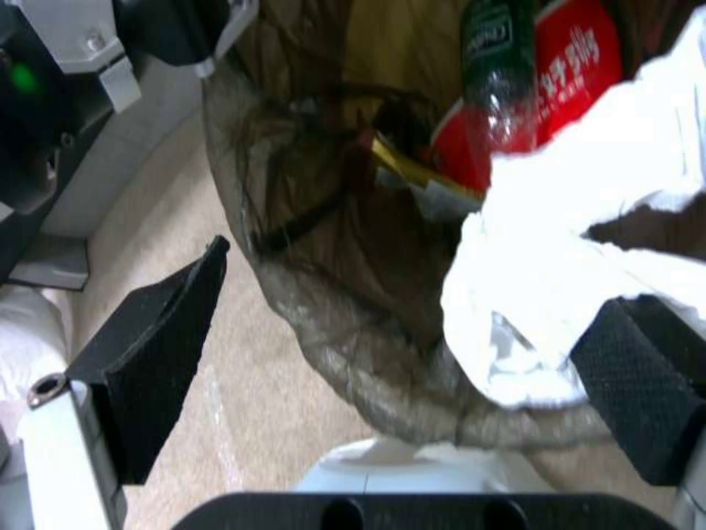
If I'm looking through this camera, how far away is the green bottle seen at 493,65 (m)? 0.332
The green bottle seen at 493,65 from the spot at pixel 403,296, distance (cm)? 18.9
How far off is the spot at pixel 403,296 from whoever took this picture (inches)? 11.0
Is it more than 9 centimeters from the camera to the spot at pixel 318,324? Yep
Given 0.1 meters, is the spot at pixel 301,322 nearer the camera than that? Nope
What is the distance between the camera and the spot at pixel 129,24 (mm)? 153
